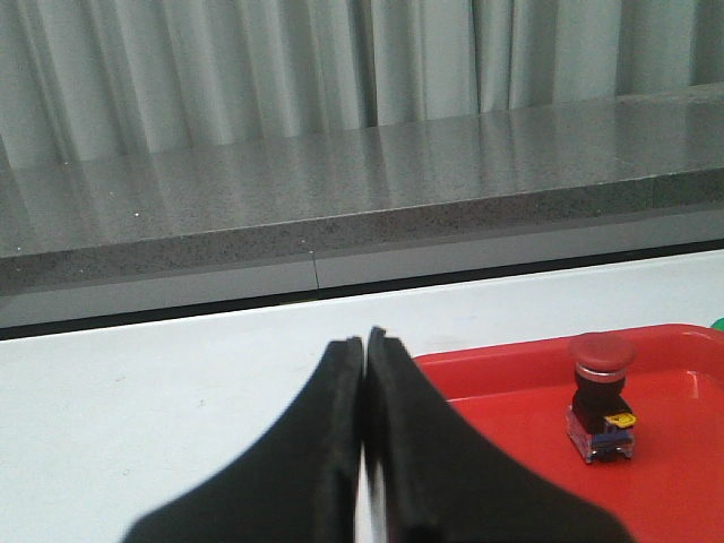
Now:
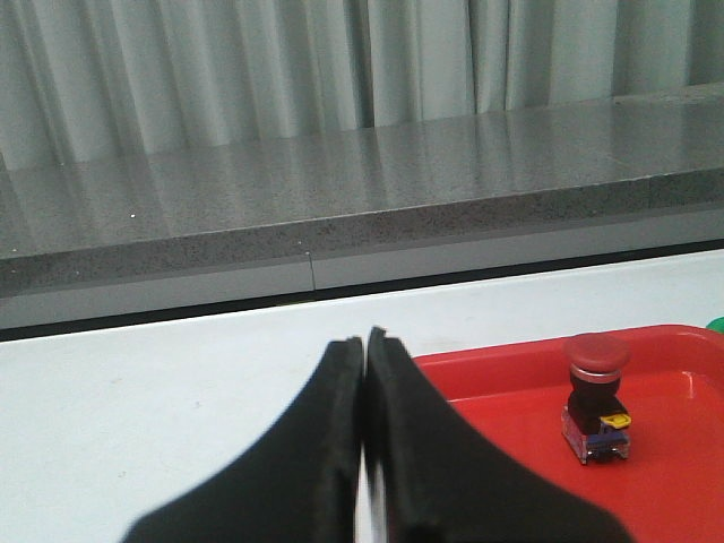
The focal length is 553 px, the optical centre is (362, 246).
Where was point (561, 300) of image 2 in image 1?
[565, 299]
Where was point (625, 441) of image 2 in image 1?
[629, 441]
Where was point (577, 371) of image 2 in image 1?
[582, 370]
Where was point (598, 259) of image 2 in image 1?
[602, 259]
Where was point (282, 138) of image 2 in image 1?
[285, 137]
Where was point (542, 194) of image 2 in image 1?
[546, 193]
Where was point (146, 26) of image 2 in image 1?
[150, 25]
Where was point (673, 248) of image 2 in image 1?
[677, 247]
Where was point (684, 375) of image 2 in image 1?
[689, 374]
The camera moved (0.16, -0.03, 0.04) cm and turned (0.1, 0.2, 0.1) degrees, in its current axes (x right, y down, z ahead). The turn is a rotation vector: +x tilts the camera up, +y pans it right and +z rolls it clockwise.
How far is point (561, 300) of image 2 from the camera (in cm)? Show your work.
In image 1: (565, 299)
Lens distortion: small
With the camera's turn undone = (565, 299) rotated by (-0.1, -0.2, -0.1) degrees = (563, 300)
Disparity in x = 563 − 561 = 2 px, too small to triangulate
Depth by eye ≈ 57.7 cm
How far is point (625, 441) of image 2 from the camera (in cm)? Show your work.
In image 1: (629, 441)
Lens distortion: small
With the camera's turn undone = (629, 441) rotated by (-0.1, -0.2, -0.1) degrees = (627, 441)
Disparity in x = 627 − 625 = 2 px, too small to triangulate
Depth by eye ≈ 34.6 cm
